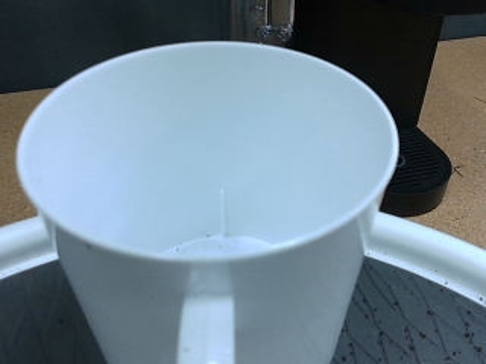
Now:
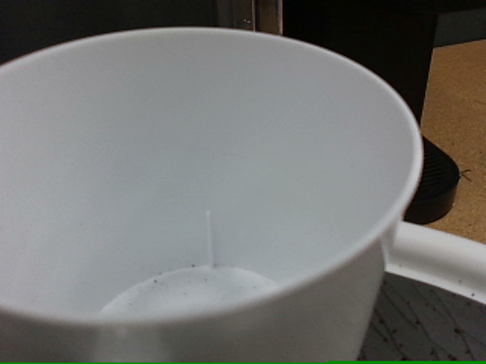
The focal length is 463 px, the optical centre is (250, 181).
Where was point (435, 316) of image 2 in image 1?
[411, 299]
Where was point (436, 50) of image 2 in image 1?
[441, 44]
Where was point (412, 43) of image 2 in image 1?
[417, 39]
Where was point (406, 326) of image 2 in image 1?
[385, 306]
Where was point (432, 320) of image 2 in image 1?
[408, 302]
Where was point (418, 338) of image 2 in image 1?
[395, 317]
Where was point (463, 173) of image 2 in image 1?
[456, 169]
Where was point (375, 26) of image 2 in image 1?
[383, 21]
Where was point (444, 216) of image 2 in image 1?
[433, 209]
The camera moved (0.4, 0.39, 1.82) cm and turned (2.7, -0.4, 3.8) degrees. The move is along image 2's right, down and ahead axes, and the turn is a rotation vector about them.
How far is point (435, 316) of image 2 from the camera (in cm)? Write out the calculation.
Match in image 1: (411, 299)
Lens distortion: small
Corrected for the turn = (411, 299) rotated by (-2.7, 0.4, -3.8) degrees = (425, 312)
Shift in x = 425 − 435 = -10 px
Pixels from centre = 425 − 250 = 175 px
Depth = (focal length × move right − pixels from centre × move ahead) ÷ shift = (463 × 0.4 − 175 × 1.82) ÷ (-10) = (185.2 − 318.5) ÷ (-10) = -133.3 ÷ (-10) = 13.3 cm
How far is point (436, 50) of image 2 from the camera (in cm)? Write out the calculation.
Match in image 1: (441, 44)
Lens distortion: small
Corrected for the turn = (441, 44) rotated by (-2.7, 0.4, -3.8) degrees = (434, 55)
Shift in y = 55 − 50 = 5 px, too small to triangulate
Depth ≈ 79.8 cm
